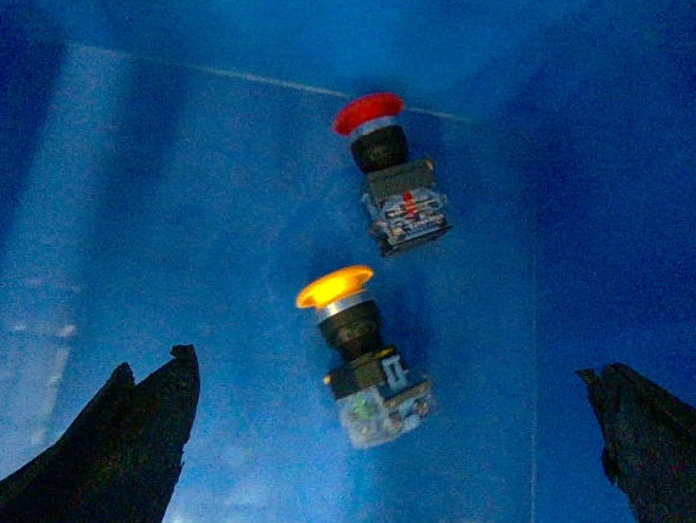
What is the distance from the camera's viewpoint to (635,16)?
7.41 inches

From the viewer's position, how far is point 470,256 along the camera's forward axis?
25.5 centimetres

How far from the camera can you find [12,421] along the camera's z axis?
0.680 feet

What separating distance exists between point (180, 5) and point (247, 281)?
0.131 m

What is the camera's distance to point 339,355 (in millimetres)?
222

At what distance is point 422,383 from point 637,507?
0.125 meters

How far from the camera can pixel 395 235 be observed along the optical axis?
0.226 meters

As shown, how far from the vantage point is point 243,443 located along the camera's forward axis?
0.711 ft

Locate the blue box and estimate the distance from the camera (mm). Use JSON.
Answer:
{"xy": [114, 189], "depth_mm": 240}

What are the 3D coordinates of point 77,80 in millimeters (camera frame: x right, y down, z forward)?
(-139, -93, 250)

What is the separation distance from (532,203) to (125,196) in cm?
21.6

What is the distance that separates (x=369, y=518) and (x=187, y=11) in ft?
0.812

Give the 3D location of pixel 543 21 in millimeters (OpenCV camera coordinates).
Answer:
(83, -102, 203)

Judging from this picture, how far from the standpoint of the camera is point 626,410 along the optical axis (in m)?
0.090

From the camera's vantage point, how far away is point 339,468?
0.219 m
